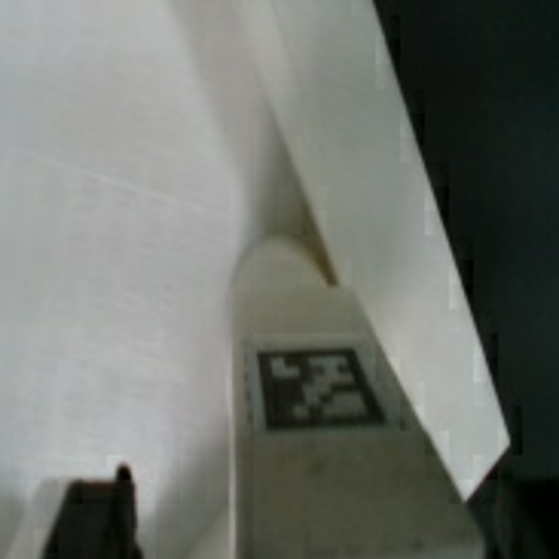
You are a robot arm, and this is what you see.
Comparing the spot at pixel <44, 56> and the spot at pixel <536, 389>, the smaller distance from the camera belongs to the spot at pixel <44, 56>.
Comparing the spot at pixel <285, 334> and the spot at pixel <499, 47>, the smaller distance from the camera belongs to the spot at pixel <285, 334>.
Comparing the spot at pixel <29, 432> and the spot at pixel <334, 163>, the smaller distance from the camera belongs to the spot at pixel <334, 163>.
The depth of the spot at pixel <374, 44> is 11.4 cm.
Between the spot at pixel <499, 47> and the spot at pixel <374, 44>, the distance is 5.6 cm.
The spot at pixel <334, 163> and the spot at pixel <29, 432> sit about 10.0 cm from each other.
